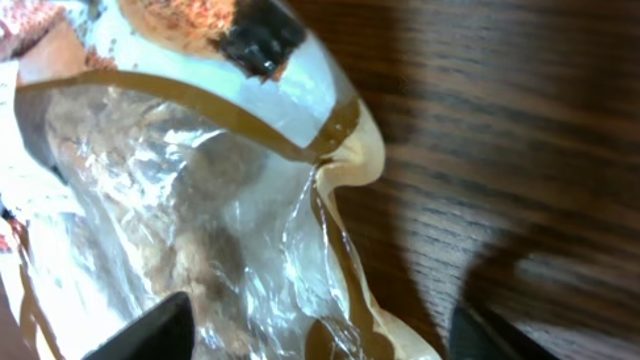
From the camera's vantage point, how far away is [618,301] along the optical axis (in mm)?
86

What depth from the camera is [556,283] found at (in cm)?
9.0

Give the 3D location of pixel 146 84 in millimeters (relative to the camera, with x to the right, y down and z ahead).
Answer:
(-38, -21, 93)

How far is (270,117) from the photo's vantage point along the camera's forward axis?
88 mm

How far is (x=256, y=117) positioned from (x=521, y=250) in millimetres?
62

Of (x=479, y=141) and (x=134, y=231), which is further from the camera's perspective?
(x=134, y=231)

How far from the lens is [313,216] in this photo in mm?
97

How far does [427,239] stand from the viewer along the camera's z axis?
0.323ft

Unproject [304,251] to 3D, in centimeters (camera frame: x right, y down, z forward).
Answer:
(-0.4, 1.6, 9.9)

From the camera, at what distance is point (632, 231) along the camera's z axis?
0.079 m

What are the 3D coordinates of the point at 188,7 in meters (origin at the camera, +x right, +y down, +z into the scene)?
(-0.027, -0.036, 0.086)

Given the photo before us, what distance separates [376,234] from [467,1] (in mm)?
55

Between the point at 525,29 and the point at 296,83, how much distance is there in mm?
43

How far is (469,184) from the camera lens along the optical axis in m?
0.089

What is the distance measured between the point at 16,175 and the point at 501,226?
126 mm

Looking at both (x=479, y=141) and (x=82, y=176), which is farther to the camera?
(x=82, y=176)

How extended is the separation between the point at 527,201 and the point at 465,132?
1.9 centimetres

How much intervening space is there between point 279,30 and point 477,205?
5.5 cm

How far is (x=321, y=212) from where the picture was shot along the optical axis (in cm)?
9.7

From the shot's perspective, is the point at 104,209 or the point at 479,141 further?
the point at 104,209

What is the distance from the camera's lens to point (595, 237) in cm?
8.2
